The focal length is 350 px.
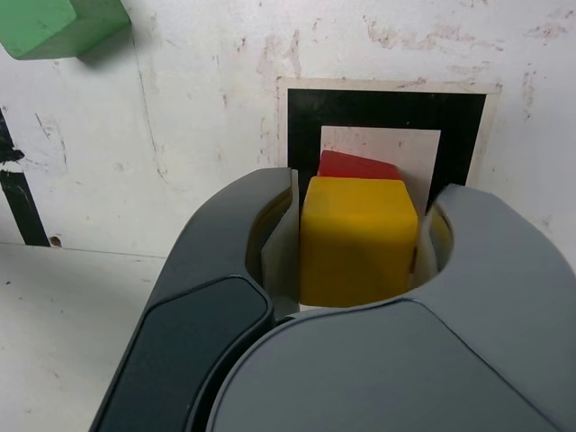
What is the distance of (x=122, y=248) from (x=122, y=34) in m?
0.133

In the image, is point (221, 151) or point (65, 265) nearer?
point (221, 151)

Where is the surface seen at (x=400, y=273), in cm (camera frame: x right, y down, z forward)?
(3.7, 1.8, 11.2)

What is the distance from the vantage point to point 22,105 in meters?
0.202

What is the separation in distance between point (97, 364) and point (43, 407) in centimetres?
10.3

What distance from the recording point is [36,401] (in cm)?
33.6

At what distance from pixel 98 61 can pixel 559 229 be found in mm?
261

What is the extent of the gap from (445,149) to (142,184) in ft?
0.567

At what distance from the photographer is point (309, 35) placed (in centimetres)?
16.4

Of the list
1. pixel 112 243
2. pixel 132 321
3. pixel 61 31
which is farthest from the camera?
pixel 132 321

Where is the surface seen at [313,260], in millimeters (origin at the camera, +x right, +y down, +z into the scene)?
(9, 14, 115)

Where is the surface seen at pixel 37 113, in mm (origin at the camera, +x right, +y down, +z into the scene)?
(-145, -60, 203)

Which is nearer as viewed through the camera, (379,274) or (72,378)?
(379,274)

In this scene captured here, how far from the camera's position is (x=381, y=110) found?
174 mm

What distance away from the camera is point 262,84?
0.177 m

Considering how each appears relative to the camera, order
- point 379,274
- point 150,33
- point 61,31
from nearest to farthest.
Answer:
point 379,274
point 61,31
point 150,33

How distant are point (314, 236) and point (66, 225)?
201 mm

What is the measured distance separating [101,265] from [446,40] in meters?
0.251

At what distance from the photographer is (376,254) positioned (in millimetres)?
111

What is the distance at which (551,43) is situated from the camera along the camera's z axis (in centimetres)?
15.1

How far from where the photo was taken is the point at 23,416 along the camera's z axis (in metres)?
0.351

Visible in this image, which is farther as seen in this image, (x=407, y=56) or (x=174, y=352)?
(x=407, y=56)

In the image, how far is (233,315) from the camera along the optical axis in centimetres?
6.9
